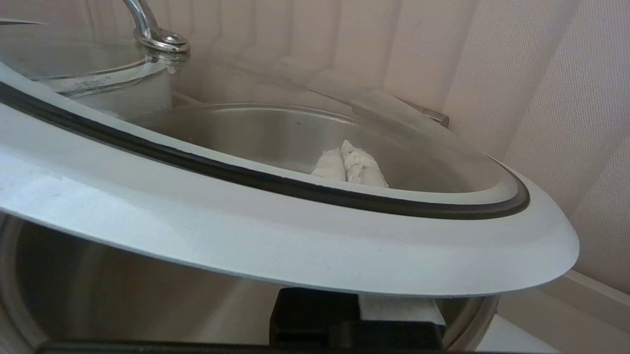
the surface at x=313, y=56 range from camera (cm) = 43
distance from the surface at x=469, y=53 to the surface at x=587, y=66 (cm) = 9
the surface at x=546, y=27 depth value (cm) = 26
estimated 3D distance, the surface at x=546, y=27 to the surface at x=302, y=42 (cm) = 28
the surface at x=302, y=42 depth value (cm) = 43
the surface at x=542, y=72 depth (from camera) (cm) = 27
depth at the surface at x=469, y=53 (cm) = 31
